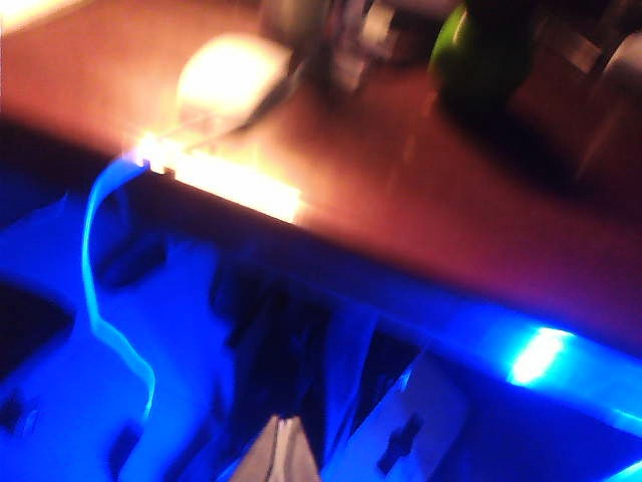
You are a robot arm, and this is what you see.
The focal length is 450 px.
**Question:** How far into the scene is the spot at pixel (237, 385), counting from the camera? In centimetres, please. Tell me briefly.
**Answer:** Estimated at 103.6 cm.

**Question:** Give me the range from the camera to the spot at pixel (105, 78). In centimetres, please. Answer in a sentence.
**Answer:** That's 34.1 cm.

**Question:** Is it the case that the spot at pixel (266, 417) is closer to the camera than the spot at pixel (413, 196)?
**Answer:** no

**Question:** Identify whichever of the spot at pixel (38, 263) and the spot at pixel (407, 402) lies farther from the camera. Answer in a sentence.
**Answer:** That would be the spot at pixel (38, 263).

